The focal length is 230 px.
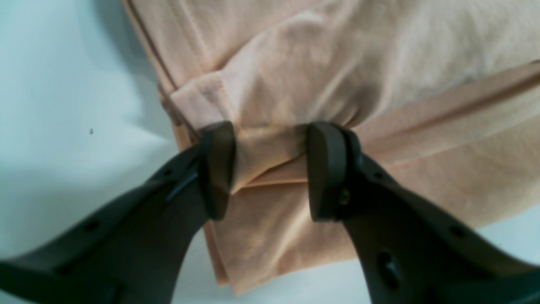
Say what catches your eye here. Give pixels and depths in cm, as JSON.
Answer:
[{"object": "shirt", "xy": [295, 63], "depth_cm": 10.5}]

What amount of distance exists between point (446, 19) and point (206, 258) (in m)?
0.175

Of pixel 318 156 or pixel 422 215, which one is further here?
pixel 318 156

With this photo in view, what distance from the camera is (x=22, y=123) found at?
0.129 meters

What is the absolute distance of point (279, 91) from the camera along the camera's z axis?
107 mm

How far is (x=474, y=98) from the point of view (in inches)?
4.39

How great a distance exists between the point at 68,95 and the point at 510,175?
0.238m

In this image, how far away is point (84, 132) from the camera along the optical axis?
12.6cm

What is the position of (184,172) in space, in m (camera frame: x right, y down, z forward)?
(-0.032, 0.007, 0.083)

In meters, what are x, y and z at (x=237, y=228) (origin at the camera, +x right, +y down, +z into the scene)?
(-0.019, 0.038, 0.117)

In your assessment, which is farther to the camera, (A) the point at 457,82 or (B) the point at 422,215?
(A) the point at 457,82

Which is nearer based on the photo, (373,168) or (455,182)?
(373,168)

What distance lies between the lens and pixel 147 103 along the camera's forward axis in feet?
0.391

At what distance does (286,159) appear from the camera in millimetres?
111

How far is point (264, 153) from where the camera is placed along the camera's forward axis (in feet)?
0.362

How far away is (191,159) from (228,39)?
5.7cm

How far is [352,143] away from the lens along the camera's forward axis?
8.6cm

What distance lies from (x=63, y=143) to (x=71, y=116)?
17mm
